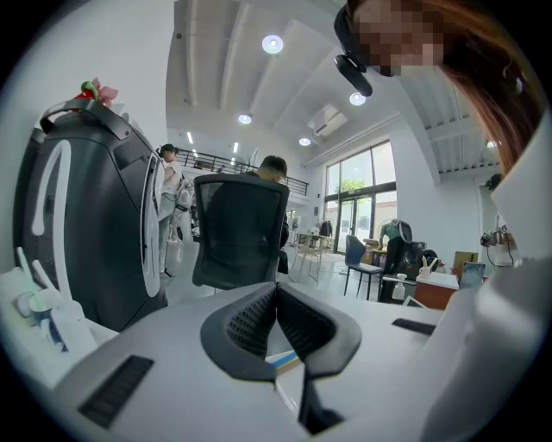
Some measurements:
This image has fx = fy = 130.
Pixel column 235, row 198 and pixel column 291, row 159: distance (meters)? Just the number. 7.19
Pixel column 209, row 126 and pixel column 337, row 109: distance (meters)? Just the number. 5.51
Pixel column 265, row 149 and pixel column 164, row 230: distance (meters)? Just the number. 6.21
